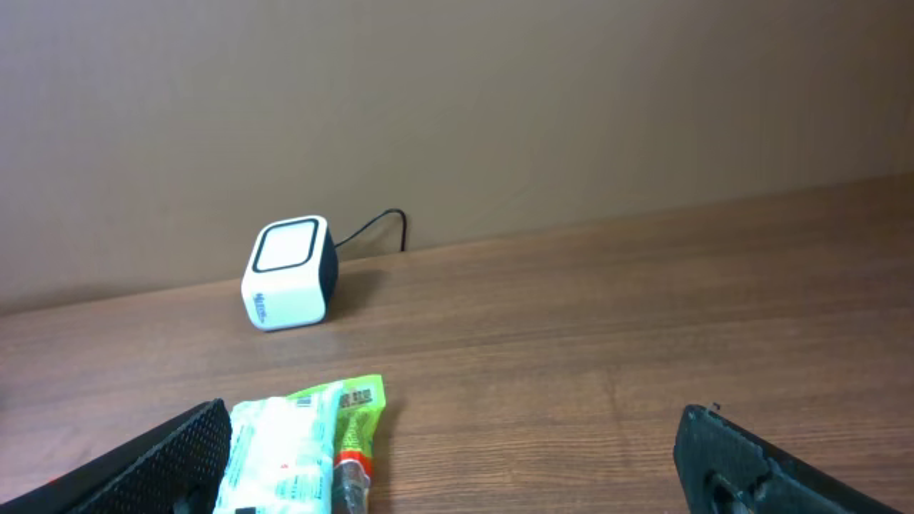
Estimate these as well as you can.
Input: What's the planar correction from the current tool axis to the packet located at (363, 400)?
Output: 68 millimeters to the left, then 172 millimeters down
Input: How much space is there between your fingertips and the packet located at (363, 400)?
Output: about 271 millimeters
